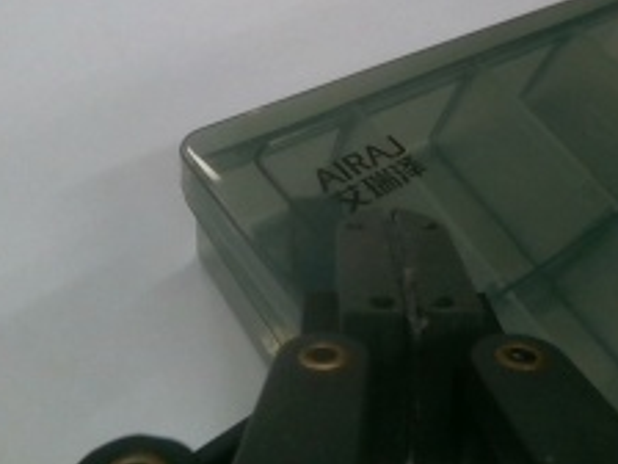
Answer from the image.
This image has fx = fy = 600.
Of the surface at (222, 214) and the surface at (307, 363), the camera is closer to the surface at (307, 363).
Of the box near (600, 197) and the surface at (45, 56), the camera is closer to the box near (600, 197).
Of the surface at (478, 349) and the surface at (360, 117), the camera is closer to the surface at (478, 349).
